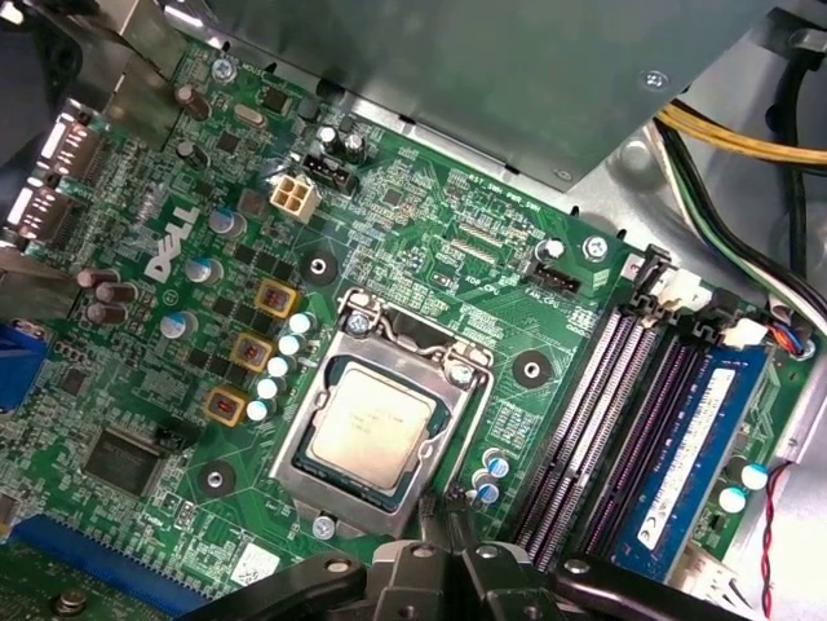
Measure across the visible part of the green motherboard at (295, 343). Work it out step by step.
Real span ~ 15.7 cm
Endpoints: (183, 582), (394, 133)
Span in the image = sqrt((394 - 183)**2 + (582 - 133)**2) = 496 px
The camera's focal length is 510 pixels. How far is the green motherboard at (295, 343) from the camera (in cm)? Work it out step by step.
Distance = focal length * real span / span in the image = 510 * 15.7 / 496 = 16.1 cm
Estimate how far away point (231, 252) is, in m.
0.163
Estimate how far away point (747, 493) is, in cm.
15.7
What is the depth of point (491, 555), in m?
0.108
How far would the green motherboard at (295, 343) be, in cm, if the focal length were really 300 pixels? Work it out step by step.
Distance = focal length * real span / span in the image = 300 * 15.7 / 496 = 9.5 cm
